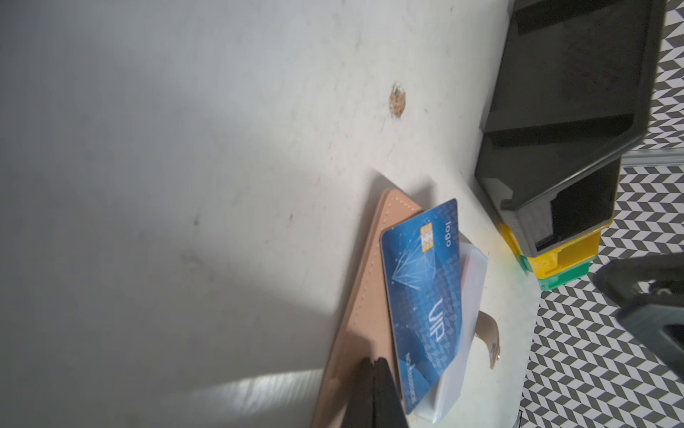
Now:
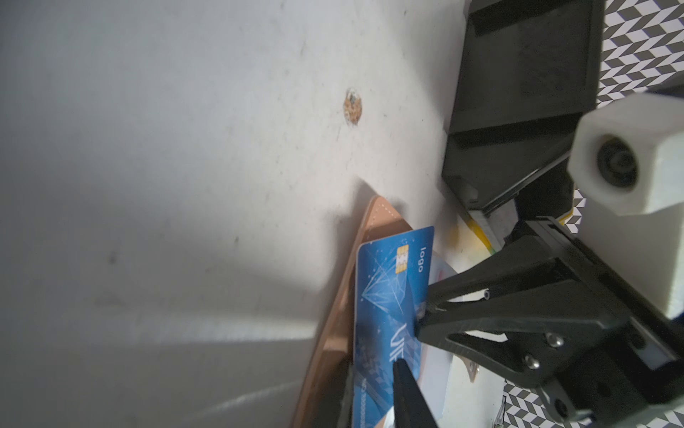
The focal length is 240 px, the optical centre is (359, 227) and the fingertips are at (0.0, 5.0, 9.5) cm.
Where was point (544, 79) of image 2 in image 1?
[590, 79]
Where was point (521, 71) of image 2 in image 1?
[565, 70]
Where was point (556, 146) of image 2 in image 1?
[601, 149]
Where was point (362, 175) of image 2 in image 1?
[401, 167]
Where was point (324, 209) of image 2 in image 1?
[365, 197]
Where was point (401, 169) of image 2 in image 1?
[436, 165]
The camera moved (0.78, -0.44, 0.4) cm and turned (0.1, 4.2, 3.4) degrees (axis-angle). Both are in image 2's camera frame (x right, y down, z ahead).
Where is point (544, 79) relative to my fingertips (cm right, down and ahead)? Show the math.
In image 1: (590, 79)
Lens distortion: small
With the camera's turn undone = (590, 79) rotated by (-0.1, -4.2, -3.4) degrees = (550, 77)
Parallax in x = 550 − 544 = 6 px, too small to triangulate
Depth ≈ 14.2 cm
Right of the camera ≈ 10.9 cm
Down from the camera ≈ -8.3 cm
From the fingertips = (right, down, depth) − fingertips = (10.9, -8.3, 14.2) − (0.0, 5.0, 9.5) = (10.9, -13.3, 4.7) cm
Between the fingers? no
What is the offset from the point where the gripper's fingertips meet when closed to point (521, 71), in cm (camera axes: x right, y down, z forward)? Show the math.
In image 1: (565, 70)
Lens distortion: small
With the camera's turn undone = (565, 70) rotated by (-0.1, -4.2, -3.4) degrees = (527, 69)
Parallax in x = 527 − 521 = 6 px, too small to triangulate
Depth ≈ 15.4 cm
Right of the camera ≈ 10.4 cm
Down from the camera ≈ -9.5 cm
From the fingertips = (right, down, depth) − fingertips = (10.4, -9.5, 15.4) − (0.0, 5.0, 9.5) = (10.4, -14.5, 5.9) cm
Between the fingers? no
